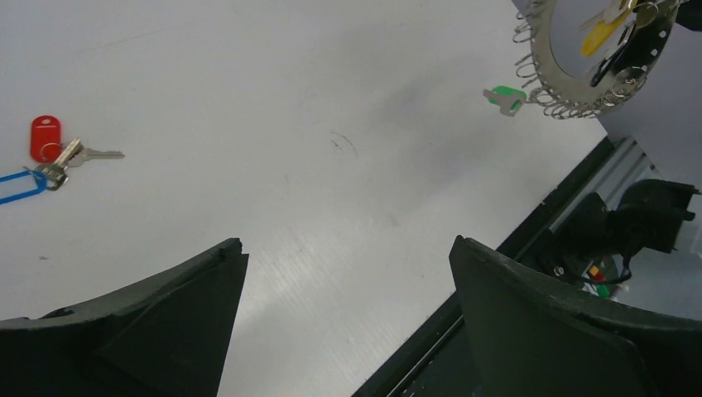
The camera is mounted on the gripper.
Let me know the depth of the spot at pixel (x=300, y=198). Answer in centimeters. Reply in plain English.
It's about 40.5 cm away.
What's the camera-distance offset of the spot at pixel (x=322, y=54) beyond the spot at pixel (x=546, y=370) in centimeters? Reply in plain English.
Just about 39.8 cm.
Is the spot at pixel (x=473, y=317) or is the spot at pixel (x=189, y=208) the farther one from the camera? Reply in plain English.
The more distant is the spot at pixel (x=189, y=208).
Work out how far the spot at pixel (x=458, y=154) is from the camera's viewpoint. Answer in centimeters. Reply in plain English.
About 51.6 cm.
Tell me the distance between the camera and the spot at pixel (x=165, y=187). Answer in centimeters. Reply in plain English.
35.4 cm.
